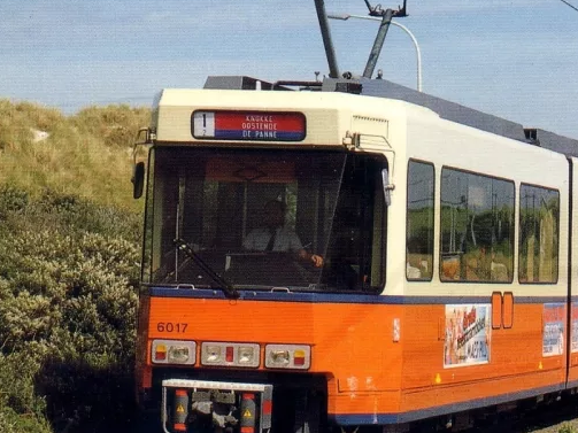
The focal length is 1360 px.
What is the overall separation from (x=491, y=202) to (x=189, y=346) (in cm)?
374

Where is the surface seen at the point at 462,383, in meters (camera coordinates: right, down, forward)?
(1.68, 1.61, 13.10)

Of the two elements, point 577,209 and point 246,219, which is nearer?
point 246,219

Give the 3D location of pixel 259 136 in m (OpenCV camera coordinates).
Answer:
(-0.25, -0.69, 11.61)

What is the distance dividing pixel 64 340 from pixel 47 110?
32109 millimetres

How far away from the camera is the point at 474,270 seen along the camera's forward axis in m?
13.2

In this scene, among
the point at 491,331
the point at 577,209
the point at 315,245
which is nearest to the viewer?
the point at 315,245

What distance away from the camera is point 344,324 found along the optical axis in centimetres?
1142

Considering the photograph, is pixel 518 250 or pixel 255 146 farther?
pixel 518 250

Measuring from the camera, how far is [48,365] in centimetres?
1442

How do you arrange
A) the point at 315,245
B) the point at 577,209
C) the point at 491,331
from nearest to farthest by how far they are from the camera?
the point at 315,245 < the point at 491,331 < the point at 577,209

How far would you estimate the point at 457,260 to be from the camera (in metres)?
12.9

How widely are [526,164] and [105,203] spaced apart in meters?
14.1

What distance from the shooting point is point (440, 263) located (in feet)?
41.0

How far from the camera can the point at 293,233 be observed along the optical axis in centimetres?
1153

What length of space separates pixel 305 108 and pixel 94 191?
25.0m

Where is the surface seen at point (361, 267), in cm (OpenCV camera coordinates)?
(62, 43, 1158)

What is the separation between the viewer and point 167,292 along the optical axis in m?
11.7

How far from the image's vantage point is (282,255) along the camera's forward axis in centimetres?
1155

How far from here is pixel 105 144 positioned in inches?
1774

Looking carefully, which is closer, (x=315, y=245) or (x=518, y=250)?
(x=315, y=245)

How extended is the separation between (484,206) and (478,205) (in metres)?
0.16

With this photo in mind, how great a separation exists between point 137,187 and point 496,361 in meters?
4.38
